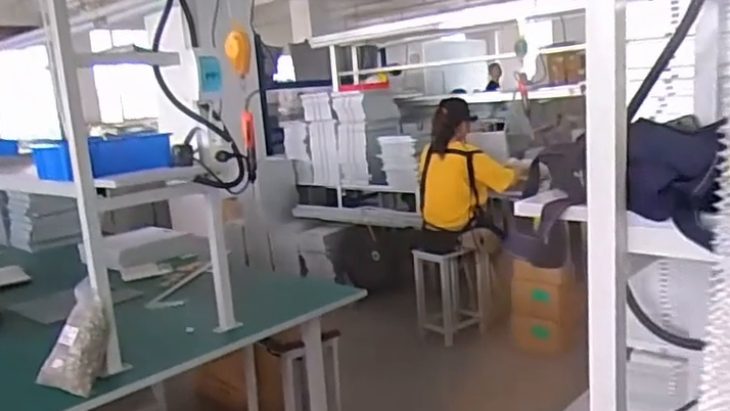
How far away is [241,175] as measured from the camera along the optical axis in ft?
5.443

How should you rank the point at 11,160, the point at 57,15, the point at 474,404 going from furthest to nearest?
the point at 474,404 > the point at 11,160 > the point at 57,15

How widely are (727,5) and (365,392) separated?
1945 millimetres

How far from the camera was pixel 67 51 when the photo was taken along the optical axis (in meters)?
1.297

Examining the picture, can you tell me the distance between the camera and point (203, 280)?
6.631 ft

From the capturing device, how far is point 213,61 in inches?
59.31

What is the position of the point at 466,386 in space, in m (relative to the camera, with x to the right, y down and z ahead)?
(0.411, 0.733, 2.611)

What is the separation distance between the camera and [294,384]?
2207 millimetres

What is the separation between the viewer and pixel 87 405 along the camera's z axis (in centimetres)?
139.1

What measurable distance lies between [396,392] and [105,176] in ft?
5.031

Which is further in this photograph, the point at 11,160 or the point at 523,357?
the point at 523,357

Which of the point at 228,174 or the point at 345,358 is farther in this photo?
the point at 345,358

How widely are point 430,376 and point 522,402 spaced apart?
39.1 cm

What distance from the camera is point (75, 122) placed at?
1.322 m

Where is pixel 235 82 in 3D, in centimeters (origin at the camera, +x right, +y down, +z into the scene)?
(-35.4, -33.8, 177.2)

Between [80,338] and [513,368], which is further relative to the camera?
[513,368]

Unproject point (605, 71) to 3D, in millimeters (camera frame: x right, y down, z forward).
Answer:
(240, -134, 644)

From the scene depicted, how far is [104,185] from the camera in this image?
54.05 inches

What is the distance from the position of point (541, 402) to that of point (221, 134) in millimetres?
1750

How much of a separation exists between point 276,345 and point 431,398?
852mm

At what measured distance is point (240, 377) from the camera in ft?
8.061

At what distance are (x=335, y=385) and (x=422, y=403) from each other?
1.677ft

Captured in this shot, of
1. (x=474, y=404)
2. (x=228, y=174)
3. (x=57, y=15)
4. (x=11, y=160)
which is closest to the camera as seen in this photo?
(x=57, y=15)
